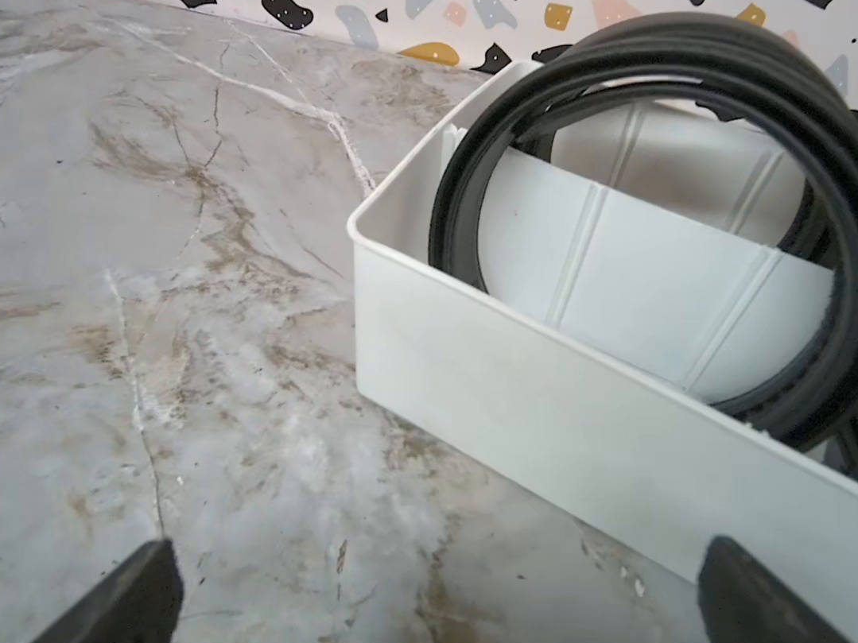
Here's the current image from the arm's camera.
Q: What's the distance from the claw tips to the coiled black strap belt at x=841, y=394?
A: 13.5 centimeters
